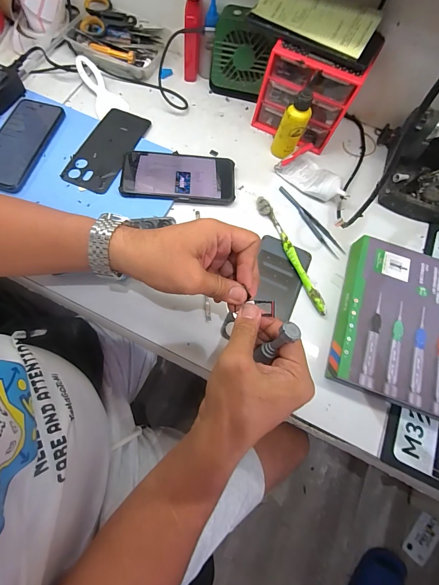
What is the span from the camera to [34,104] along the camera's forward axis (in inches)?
16.67

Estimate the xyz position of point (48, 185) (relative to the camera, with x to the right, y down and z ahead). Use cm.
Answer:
(-24.8, -15.6, 39.9)

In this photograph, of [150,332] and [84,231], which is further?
[150,332]

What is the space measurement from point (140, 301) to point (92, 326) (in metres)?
0.203

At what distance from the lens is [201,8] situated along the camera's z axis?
1.400ft

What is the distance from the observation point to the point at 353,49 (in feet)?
1.246

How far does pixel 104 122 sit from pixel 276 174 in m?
0.282

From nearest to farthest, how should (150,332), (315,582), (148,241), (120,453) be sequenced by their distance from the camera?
(148,241) < (150,332) < (120,453) < (315,582)

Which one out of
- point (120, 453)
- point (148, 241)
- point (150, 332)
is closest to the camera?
point (148, 241)

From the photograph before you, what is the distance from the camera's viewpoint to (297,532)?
3.383 ft

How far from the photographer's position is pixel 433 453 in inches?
14.74

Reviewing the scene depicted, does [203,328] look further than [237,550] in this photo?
No

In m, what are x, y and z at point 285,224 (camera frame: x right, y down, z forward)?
(0.093, -0.103, 0.453)

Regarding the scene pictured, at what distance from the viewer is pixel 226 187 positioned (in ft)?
1.414

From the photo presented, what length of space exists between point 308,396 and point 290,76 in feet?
1.424

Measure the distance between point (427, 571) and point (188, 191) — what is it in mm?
1414

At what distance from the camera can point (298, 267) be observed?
416 mm

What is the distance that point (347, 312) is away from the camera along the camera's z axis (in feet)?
1.268

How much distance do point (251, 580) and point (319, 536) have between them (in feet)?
0.817

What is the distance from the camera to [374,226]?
0.463 meters

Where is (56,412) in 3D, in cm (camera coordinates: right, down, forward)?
(-18.1, 13.0, 31.5)

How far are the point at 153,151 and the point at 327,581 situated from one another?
129.9cm

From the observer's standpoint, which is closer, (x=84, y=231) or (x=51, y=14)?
(x=84, y=231)
